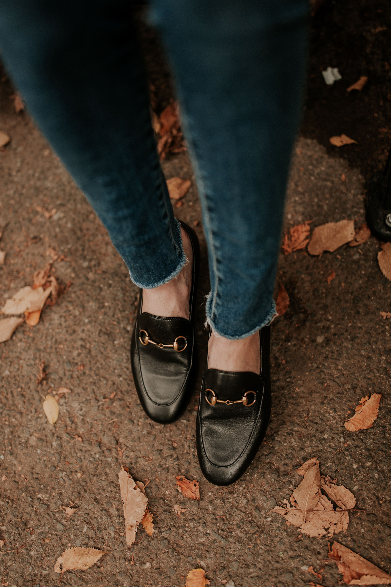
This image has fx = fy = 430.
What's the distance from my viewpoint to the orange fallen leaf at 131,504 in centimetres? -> 52.6 cm
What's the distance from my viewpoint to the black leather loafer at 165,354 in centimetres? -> 53.5 cm
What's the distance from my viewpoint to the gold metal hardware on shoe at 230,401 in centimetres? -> 49.4 cm
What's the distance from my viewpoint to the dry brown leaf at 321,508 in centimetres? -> 49.6 cm
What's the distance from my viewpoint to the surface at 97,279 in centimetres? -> 67.4 cm
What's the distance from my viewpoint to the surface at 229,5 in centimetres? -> 25.4 cm
